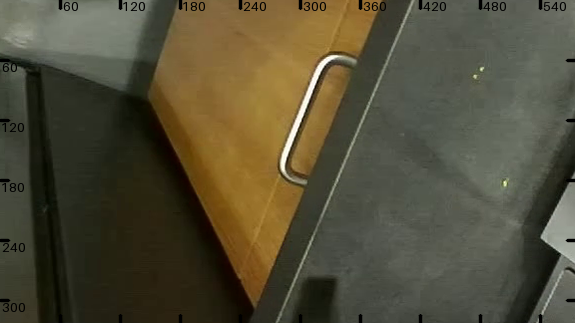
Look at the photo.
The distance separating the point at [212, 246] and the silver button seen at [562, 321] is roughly 16.8 inches.
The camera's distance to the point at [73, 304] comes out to 23.7 inches.
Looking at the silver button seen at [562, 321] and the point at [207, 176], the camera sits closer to the silver button seen at [562, 321].
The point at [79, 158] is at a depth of 37.7 inches.
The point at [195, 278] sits 28.0 inches from the camera.
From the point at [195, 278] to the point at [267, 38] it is 9.9 inches.
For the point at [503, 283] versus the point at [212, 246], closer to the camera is the point at [503, 283].
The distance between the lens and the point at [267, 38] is 30.2 inches.
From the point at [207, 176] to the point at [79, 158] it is 7.4 inches.
